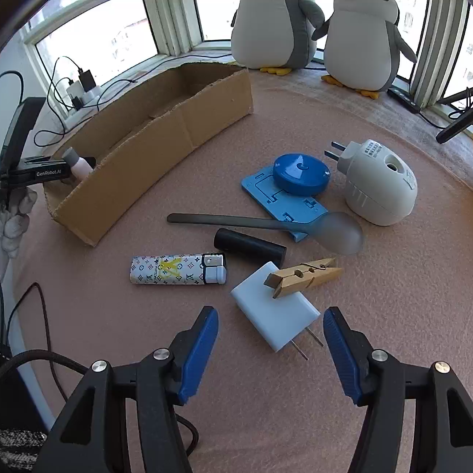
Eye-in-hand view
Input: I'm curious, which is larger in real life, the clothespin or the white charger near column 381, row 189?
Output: white charger
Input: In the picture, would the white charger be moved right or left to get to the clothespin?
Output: left
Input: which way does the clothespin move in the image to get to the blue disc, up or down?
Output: up
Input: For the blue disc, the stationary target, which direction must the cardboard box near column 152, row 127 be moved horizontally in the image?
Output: right
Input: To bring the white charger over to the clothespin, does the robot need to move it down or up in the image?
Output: down
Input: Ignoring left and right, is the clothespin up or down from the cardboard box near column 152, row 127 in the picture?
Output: down
